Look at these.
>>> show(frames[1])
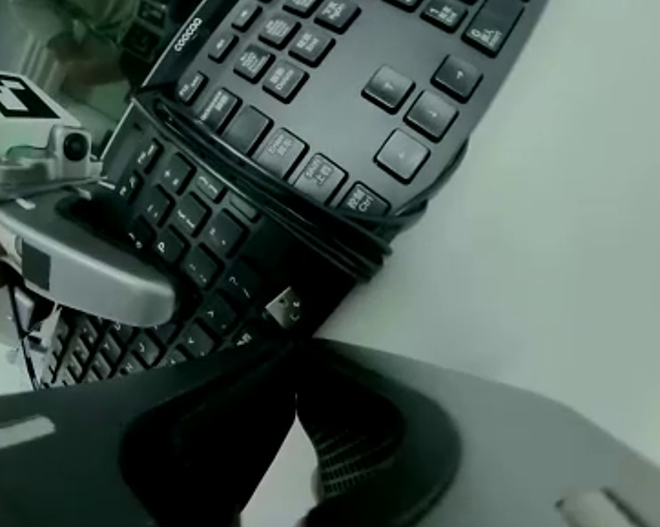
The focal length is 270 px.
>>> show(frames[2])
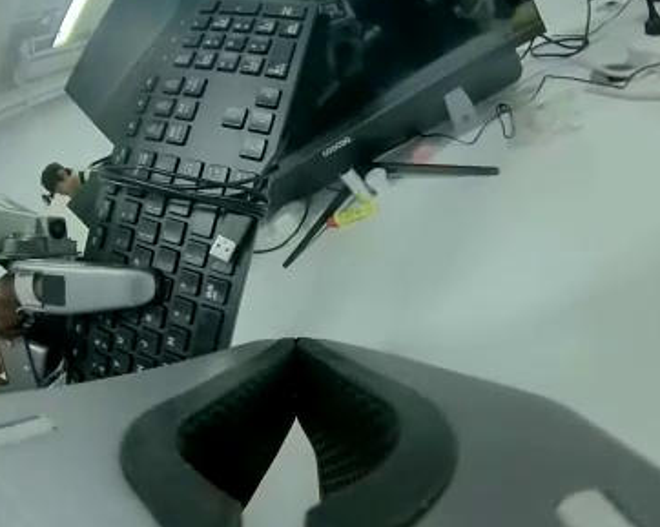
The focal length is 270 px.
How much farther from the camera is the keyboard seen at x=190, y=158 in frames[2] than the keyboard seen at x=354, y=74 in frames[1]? 0.057 metres
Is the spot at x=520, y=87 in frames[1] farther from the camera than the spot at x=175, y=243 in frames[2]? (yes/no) No
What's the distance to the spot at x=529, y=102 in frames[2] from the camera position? 0.311 metres
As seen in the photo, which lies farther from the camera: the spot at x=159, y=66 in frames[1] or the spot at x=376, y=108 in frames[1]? The spot at x=159, y=66 in frames[1]
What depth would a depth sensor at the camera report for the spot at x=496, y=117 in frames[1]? 0.085 metres
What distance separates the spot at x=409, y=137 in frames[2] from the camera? 0.433 metres
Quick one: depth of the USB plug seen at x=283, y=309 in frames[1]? 0.114 metres
